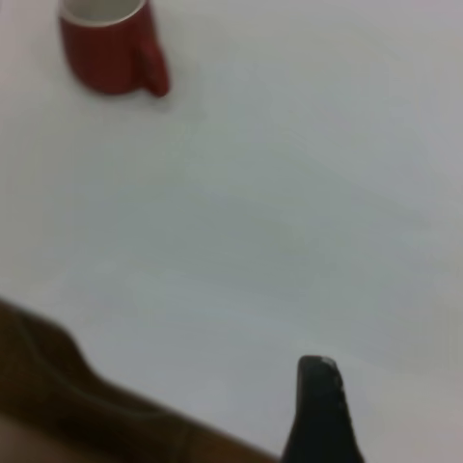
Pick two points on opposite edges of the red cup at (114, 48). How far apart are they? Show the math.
Physical size ≈ 9.0 cm
Opposite edges: (65, 48), (160, 48)
Size in the image = 160 - 65 = 95 px
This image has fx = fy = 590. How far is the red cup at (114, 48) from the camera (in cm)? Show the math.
Distance from the camera = focal length × physical size / size in the image = 590 × 9.0 / 95 = 55.9 cm
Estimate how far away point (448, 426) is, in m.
0.45
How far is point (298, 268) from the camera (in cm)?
50.7
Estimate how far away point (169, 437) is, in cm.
114.6
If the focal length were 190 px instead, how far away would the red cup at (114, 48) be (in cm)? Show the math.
Distance from the camera = focal length × physical size / size in the image = 190 × 9.0 / 95 = 18.0 cm
